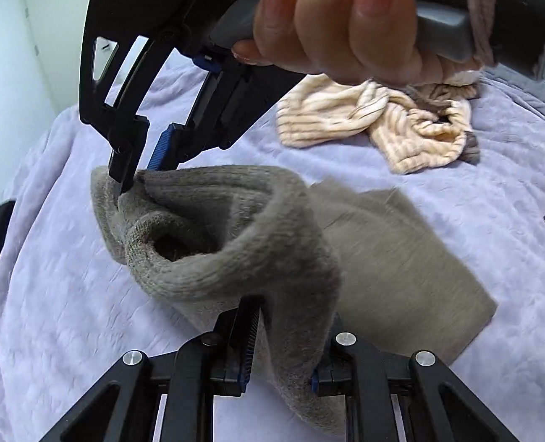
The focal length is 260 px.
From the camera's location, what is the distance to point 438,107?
1.522 feet

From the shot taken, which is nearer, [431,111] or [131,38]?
[131,38]

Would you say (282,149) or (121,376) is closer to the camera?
(121,376)

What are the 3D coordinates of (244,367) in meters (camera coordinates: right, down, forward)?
(-0.009, 0.045, 0.070)

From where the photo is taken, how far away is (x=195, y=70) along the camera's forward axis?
0.700 metres

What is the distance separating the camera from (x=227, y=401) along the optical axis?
0.200 meters

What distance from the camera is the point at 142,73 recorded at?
107 millimetres

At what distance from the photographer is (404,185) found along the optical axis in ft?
1.214

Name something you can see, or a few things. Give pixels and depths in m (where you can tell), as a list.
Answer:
- lilac bedspread [67, 293]: 0.293 m
- grey-brown knitted garment [395, 264]
- crumpled cream ribbed garment [382, 121]: 0.469 m

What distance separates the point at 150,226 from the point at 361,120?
462 mm

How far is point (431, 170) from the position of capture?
38.9cm

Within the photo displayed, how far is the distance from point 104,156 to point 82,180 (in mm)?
102

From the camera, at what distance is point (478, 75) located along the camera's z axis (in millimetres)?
436

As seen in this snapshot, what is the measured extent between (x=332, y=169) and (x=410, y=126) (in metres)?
0.218

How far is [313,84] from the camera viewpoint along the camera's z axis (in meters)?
0.487

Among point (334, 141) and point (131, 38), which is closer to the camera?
point (131, 38)

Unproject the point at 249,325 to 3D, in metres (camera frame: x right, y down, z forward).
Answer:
(-0.008, 0.037, 0.087)

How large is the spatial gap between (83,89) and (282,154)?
39.3 cm
